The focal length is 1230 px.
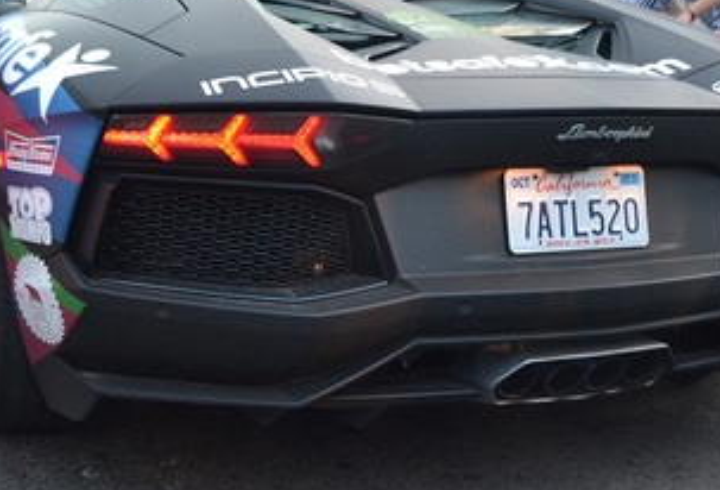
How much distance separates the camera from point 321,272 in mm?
2475

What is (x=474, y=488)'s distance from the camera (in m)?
2.87

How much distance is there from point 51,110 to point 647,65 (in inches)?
55.0

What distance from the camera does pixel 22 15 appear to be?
3185mm

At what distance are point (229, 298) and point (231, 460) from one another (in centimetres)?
70

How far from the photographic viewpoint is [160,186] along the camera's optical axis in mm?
2415

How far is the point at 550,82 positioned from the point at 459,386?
668 mm

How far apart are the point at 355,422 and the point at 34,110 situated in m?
0.95

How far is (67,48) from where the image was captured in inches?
106

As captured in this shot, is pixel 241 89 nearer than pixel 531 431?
Yes

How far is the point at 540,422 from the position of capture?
3.28 m

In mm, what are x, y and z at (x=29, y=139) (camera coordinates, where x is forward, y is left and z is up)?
(2586, 702, 225)

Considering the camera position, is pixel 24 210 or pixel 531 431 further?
pixel 531 431

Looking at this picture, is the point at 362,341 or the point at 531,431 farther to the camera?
the point at 531,431

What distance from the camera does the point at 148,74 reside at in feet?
7.88

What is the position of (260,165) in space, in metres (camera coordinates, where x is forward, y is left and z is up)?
(2.34, 0.19, 0.15)

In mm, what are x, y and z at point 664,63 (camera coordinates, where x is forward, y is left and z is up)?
(2933, -725, 434)

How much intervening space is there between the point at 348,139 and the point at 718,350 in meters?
1.09

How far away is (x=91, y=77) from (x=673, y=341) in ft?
4.68

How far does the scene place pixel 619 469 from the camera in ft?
9.86

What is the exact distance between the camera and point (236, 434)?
10.2 ft
